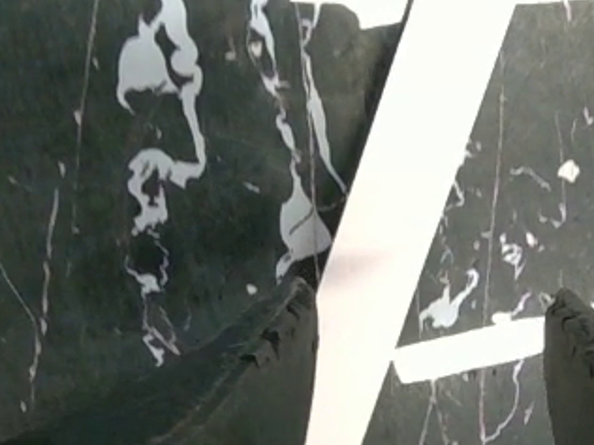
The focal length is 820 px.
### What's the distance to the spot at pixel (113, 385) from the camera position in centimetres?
About 24.3 centimeters.

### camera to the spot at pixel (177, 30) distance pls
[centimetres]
About 22.7 centimeters.

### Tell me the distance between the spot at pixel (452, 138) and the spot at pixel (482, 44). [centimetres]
About 2.6 centimeters.

